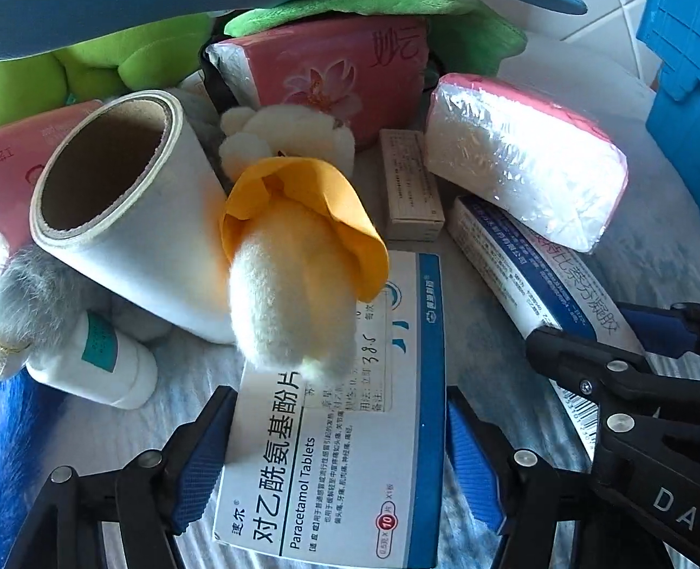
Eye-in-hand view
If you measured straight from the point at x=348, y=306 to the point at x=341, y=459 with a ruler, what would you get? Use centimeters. around 4.8 cm
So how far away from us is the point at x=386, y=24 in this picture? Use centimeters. around 11.8 cm
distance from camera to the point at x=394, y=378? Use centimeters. around 10.9 cm
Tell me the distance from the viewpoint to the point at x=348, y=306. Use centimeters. around 9.0 cm
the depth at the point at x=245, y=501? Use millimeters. around 83 mm
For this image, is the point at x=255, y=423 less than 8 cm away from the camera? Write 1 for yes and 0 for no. 0
